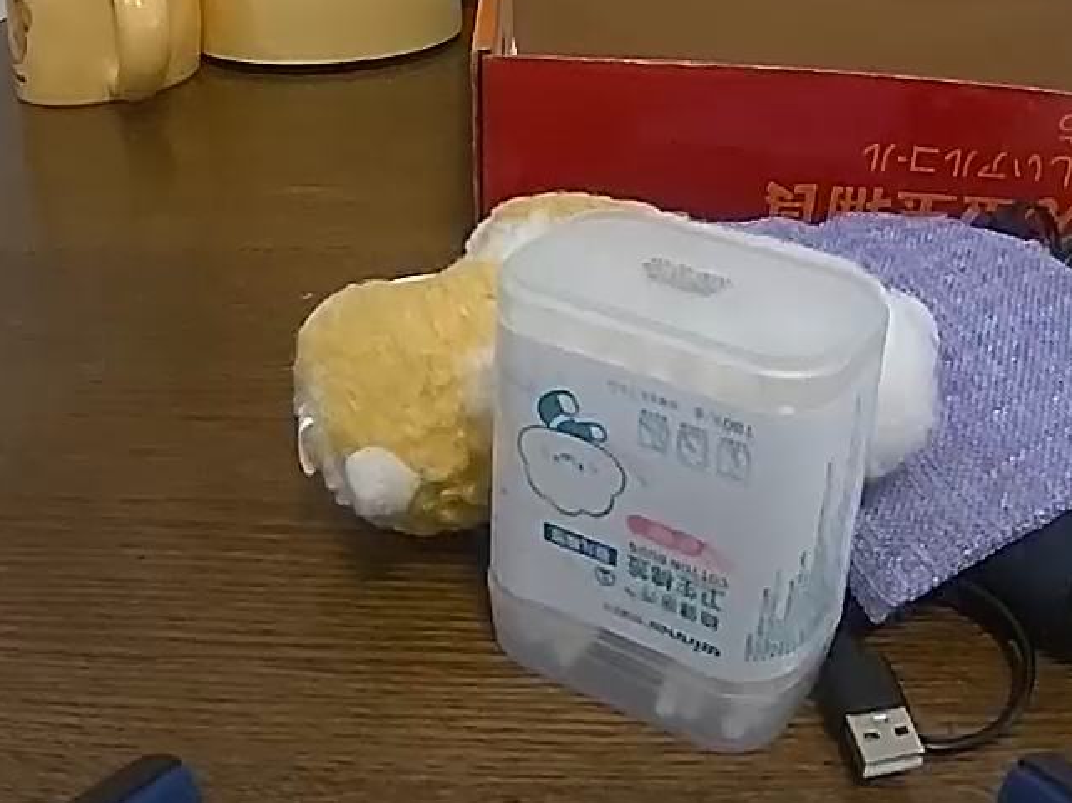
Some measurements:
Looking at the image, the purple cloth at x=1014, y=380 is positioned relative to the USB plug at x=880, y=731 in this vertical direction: up.
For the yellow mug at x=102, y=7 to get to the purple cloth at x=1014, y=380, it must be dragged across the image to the right.
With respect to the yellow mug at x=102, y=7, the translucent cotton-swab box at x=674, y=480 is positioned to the right in the frame.
